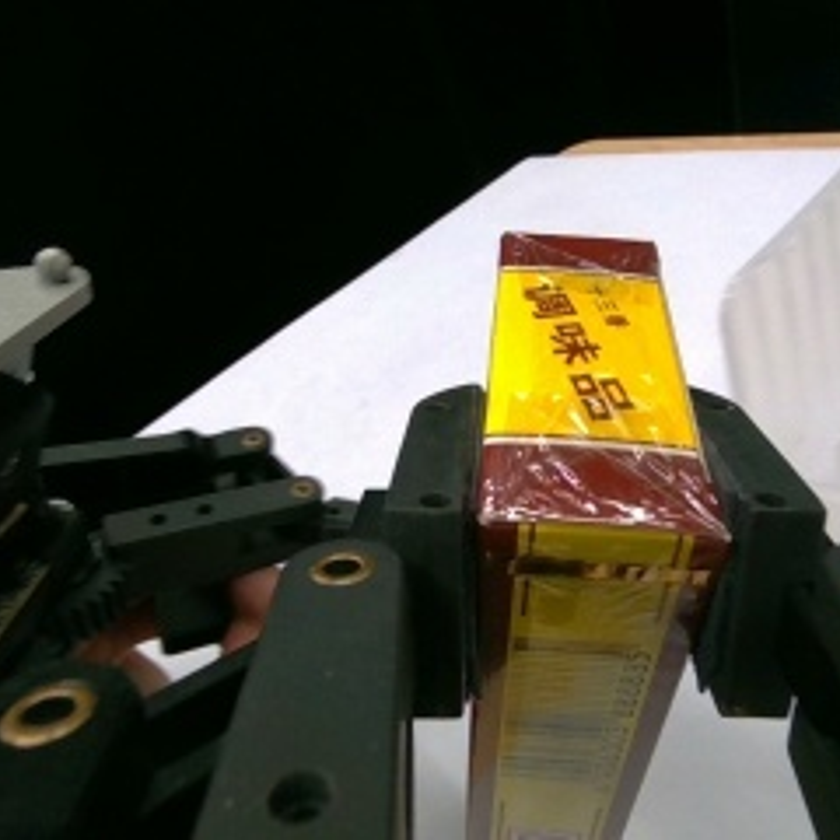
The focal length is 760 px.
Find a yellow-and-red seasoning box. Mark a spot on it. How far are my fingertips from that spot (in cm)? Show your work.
Where the fingertips would meet: pixel (562, 463), depth ≈ 11.2 cm
Yellow-and-red seasoning box: pixel (600, 509), depth ≈ 7.5 cm
Forward = object depth - fingertip depth = 7.5 - 11.2 = -3.7 cm
Right of the fingertips ≈ 0.1 cm
Down from the fingertips ≈ 0.2 cm
Distance = sqrt(forward^2 + right^2 + down^2) = sqrt((-3.7)^2 + 0.1^2 + 0.2^2) = 3.7 cm
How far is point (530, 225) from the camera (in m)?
0.520
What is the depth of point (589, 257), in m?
0.115
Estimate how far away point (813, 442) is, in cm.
24.3
